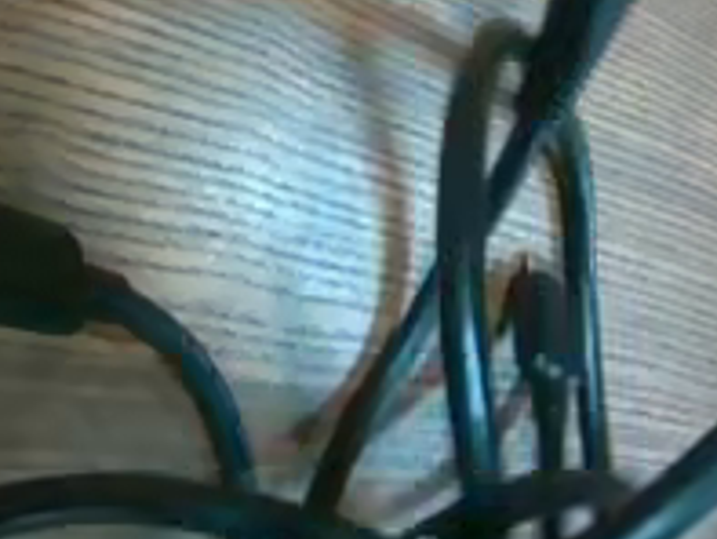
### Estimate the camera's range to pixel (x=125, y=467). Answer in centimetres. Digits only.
18

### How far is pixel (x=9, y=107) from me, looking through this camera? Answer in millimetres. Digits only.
155

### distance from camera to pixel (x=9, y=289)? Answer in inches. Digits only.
6

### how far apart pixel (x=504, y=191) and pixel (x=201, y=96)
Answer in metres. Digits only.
0.08

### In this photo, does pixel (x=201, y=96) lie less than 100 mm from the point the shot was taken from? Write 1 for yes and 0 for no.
0

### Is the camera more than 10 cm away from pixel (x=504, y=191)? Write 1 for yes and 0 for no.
1

